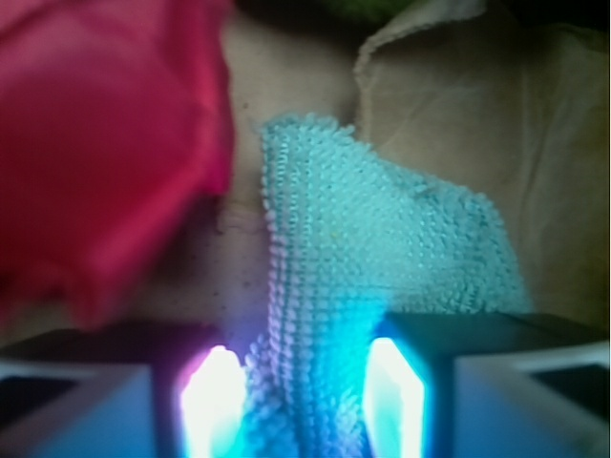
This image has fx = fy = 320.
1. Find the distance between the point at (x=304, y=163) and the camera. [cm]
About 6.9 centimetres
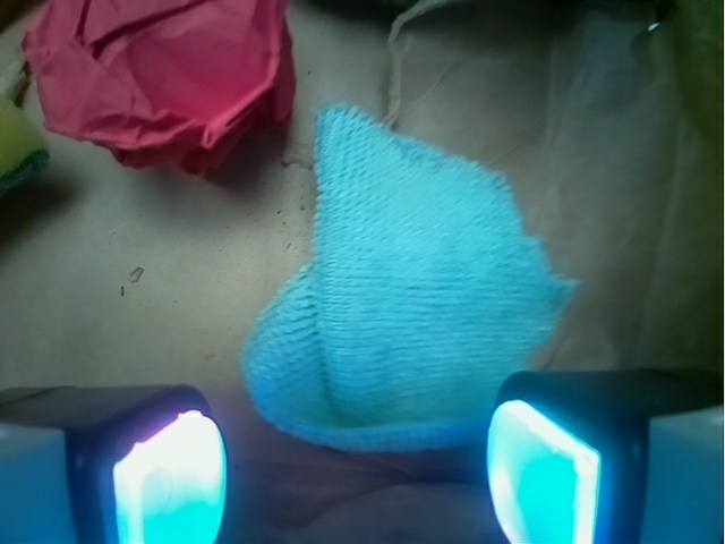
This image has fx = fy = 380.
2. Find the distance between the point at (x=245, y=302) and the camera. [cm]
About 10.3 centimetres
